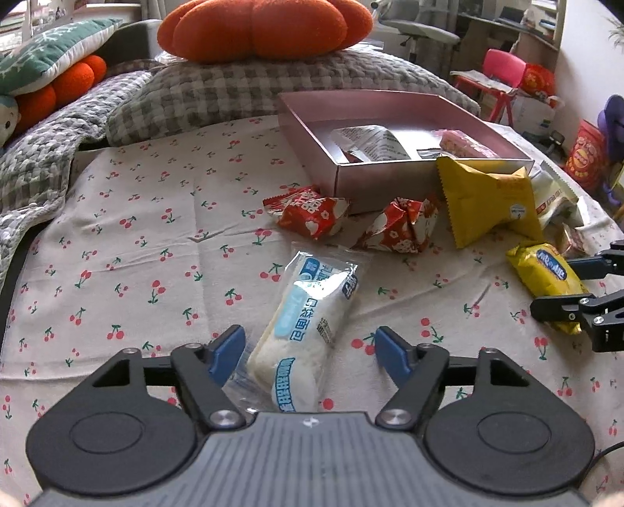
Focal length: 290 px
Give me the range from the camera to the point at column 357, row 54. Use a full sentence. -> The camera sees the point at column 357, row 54 at a depth of 16.0 in.
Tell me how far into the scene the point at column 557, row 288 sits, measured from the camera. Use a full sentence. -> Seen from the camera, the point at column 557, row 288 lies at a depth of 6.0 in.
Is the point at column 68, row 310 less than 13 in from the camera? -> yes
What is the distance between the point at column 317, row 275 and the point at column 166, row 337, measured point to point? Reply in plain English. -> Straight-line distance, the point at column 317, row 275 to the point at column 166, row 337: 3.9 in.
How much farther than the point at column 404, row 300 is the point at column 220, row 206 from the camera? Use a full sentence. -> Seen from the camera, the point at column 220, row 206 lies further off than the point at column 404, row 300 by about 2.2 in.
